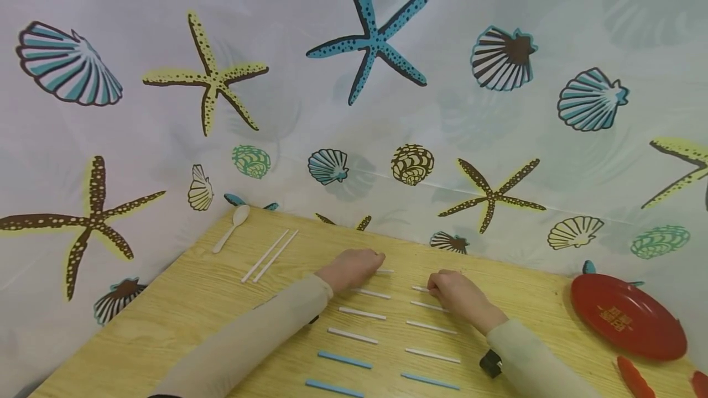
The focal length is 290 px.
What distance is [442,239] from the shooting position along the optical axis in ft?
2.26

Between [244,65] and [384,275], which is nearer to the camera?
[244,65]

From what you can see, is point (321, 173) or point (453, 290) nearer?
point (453, 290)

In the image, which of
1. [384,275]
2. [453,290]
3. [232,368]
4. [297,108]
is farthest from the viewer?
[384,275]

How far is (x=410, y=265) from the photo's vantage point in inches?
25.38

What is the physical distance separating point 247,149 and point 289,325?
414mm

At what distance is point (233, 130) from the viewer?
0.60m

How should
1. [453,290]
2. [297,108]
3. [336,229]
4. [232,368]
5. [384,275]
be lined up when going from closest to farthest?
[232,368], [453,290], [297,108], [384,275], [336,229]

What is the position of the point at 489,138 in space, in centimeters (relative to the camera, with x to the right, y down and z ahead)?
(20.3, -11.4, 51.6)

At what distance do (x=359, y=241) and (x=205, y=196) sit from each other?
345mm

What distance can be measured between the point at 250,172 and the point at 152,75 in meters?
0.27

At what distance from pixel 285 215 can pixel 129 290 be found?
32.6 centimetres

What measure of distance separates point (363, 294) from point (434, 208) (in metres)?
0.24

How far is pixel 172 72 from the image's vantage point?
47.7 centimetres

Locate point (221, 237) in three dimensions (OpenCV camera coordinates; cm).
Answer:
(-33.4, 9.8, 64.3)

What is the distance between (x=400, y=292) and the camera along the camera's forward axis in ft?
1.91

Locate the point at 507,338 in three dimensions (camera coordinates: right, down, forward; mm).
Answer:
(191, 224, 419)

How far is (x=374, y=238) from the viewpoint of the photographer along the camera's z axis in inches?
27.81

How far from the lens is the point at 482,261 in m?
0.69

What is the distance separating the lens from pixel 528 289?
638 millimetres

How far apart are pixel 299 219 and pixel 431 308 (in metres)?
0.38

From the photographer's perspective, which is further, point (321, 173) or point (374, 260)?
point (321, 173)

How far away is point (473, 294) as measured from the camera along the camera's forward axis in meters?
0.49
